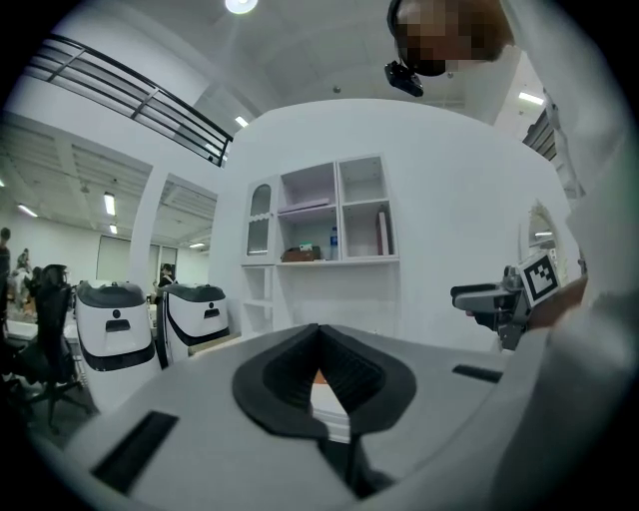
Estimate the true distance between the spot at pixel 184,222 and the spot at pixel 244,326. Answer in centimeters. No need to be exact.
366 cm
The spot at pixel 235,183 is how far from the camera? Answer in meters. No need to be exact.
Looks like 1.85 m.
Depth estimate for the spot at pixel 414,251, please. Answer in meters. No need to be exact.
0.87 m from the camera.
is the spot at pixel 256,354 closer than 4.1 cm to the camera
No.
